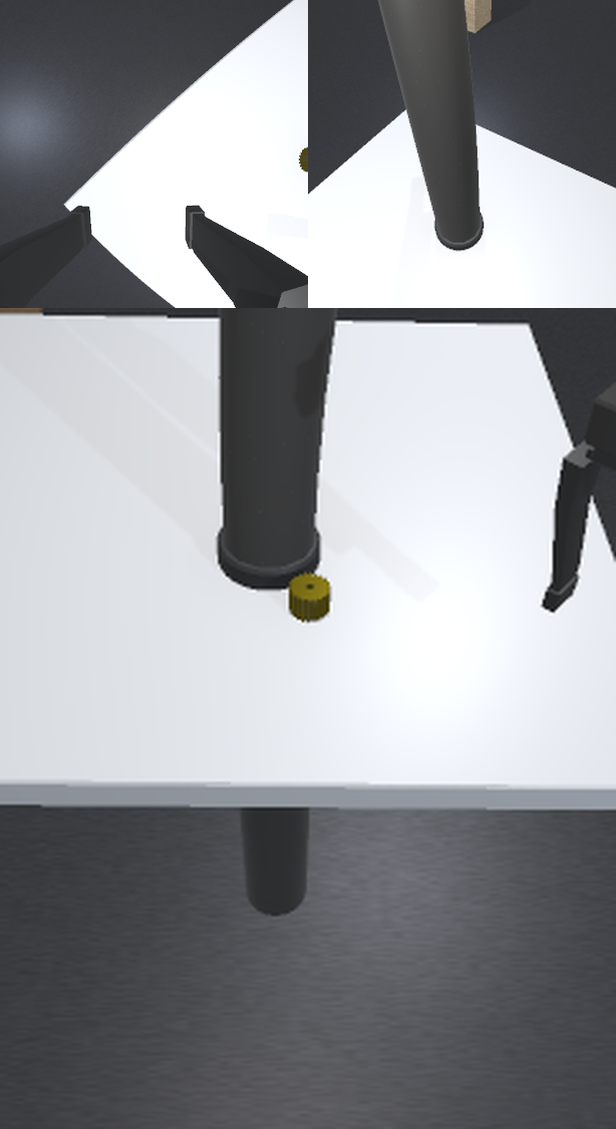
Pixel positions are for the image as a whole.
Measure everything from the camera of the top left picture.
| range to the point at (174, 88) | 87 cm |
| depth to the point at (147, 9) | 85 cm |
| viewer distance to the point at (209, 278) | 25 cm |
